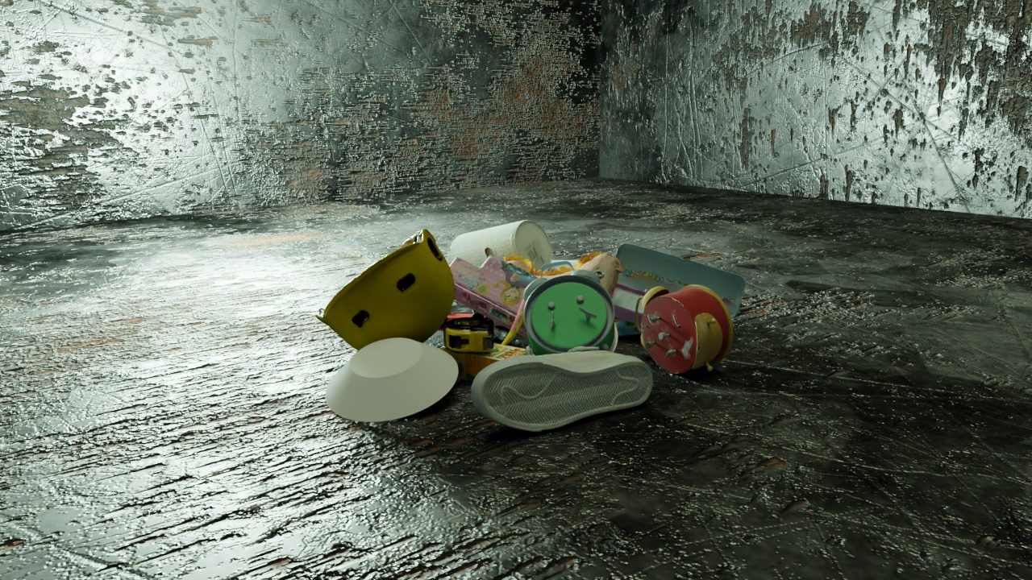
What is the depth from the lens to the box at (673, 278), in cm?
118.9
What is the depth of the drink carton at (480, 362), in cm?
103.0
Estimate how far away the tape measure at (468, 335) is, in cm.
102.2
